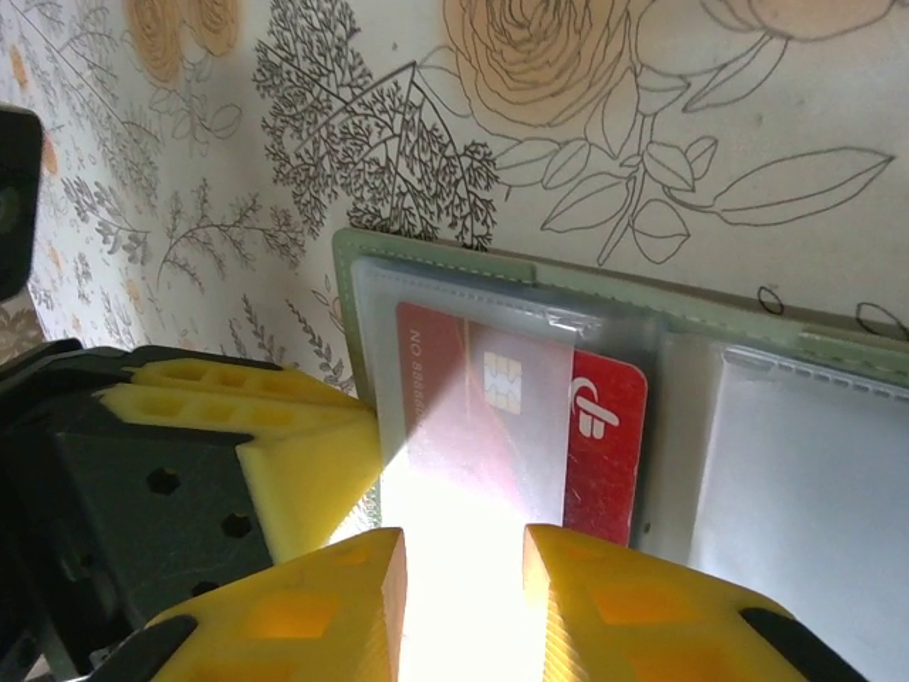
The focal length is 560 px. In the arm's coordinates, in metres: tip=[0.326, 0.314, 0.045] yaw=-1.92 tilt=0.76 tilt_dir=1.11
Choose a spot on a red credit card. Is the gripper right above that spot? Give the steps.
Red credit card: pixel (607, 387)
Spot straight below the gripper: (539, 494)
Error right in the picture: about 0.013 m
Error up in the picture: about 0.027 m
Picture right, in the arm's axes = (cos(yaw), sin(yaw)) = (cos(-1.92), sin(-1.92)) = (-0.342, -0.940)
Picture up, in the arm's axes = (-sin(yaw), cos(yaw)) = (0.940, -0.342)
Move = error right * picture right + error up * picture up = 0.013 * (-0.342, -0.940) + 0.027 * (0.940, -0.342) = (0.021, -0.021) m
New position = tip + move = (0.326, 0.314) + (0.021, -0.021) = (0.347, 0.293) m
Distance to move = sqrt(0.021^2 + (-0.021)^2) = 0.030 m
Lined up (within 0.02 m)? 0.030 >= 0.02, so no
